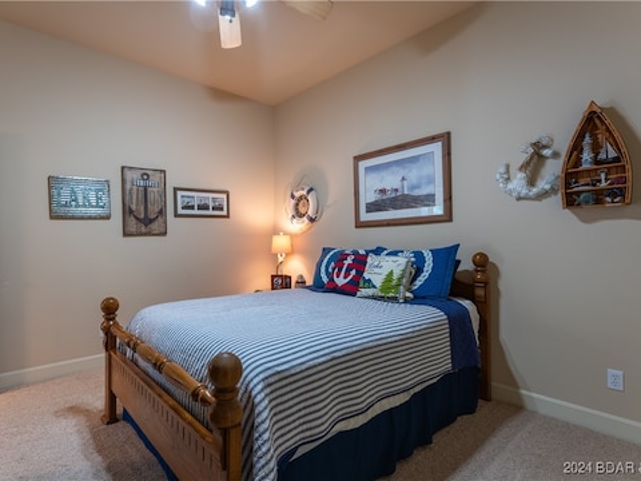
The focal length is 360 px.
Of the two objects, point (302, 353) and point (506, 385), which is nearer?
point (302, 353)

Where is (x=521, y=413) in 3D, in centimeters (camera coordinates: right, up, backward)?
(125, -108, -238)

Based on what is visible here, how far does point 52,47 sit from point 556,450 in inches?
172

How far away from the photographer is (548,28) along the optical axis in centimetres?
236

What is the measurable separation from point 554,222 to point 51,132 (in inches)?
146

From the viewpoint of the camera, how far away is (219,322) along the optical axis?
1747 mm

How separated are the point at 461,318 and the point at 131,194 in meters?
2.87

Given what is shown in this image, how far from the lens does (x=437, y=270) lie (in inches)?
99.9

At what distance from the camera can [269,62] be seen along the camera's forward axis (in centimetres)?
329

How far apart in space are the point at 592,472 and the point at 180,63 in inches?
157

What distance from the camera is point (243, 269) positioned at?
159 inches

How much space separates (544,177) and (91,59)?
3.60 metres

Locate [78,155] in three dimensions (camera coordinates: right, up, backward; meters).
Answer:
(-2.04, 0.71, -2.93)

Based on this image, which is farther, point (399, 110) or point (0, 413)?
point (399, 110)

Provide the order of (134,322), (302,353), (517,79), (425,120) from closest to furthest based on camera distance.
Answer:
(302,353) → (134,322) → (517,79) → (425,120)

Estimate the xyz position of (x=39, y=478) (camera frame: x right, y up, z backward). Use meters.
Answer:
(-1.30, -1.10, -1.60)

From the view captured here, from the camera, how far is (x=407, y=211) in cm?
307

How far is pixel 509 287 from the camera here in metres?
2.52

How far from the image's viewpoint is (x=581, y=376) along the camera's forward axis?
2257 millimetres

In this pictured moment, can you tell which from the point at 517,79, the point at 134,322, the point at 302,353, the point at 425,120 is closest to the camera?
the point at 302,353

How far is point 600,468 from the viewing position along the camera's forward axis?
1831 millimetres

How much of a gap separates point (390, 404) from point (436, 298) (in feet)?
3.08
